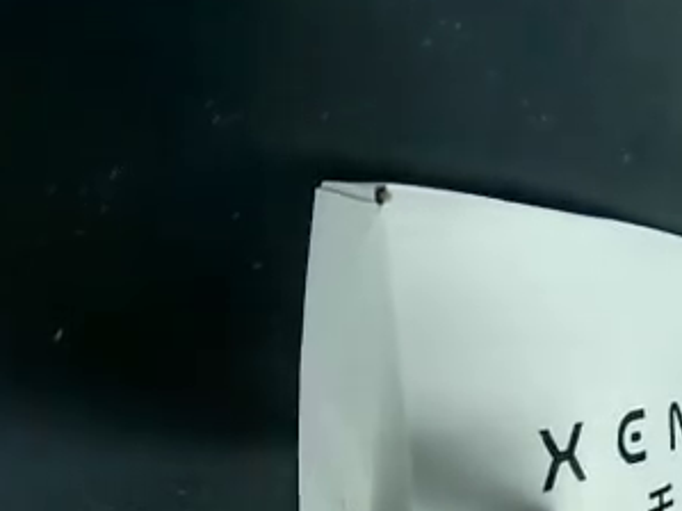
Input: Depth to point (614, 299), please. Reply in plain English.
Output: Roughly 0.117 meters.
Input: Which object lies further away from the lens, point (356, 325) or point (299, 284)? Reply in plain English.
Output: Point (299, 284), it's more distant.
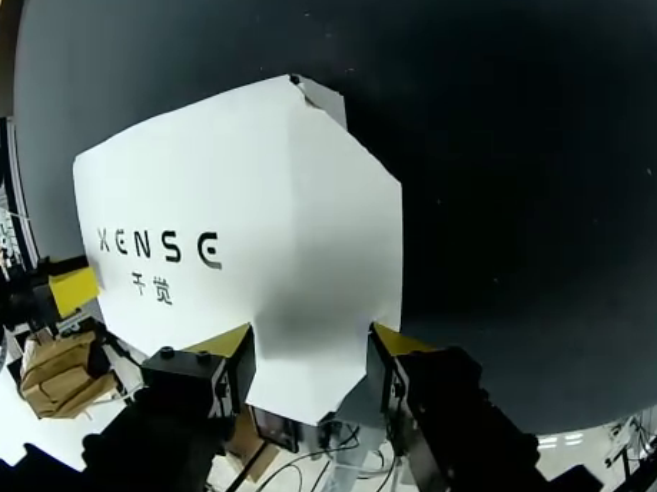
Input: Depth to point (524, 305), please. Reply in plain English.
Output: Roughly 0.116 meters.
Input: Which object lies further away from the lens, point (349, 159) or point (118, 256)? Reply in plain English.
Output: Point (118, 256), it's more distant.
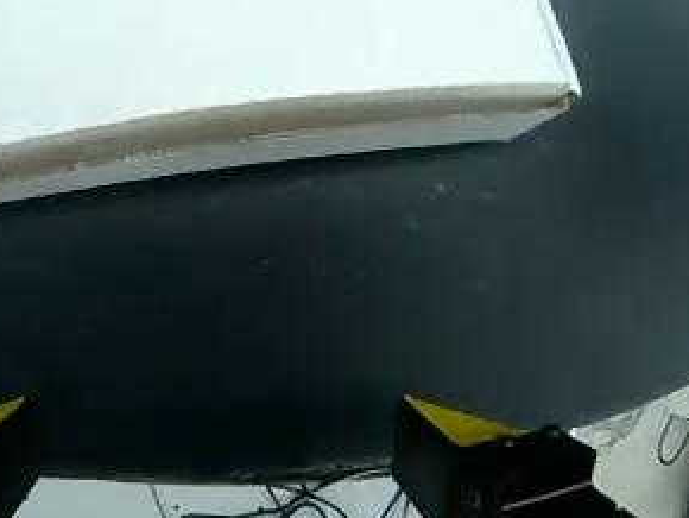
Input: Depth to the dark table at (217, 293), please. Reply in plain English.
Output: Roughly 0.142 meters.
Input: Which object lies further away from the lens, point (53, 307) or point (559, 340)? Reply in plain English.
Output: Point (559, 340), it's more distant.
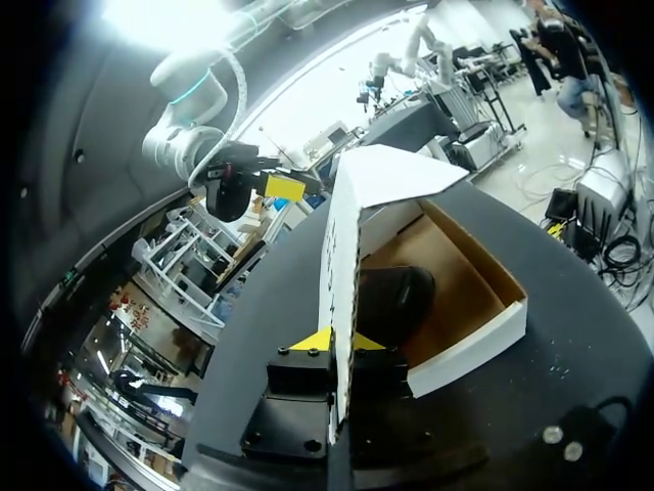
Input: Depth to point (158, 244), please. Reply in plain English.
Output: Roughly 2.293 meters.
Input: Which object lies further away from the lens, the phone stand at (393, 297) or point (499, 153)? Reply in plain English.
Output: Point (499, 153), it's more distant.
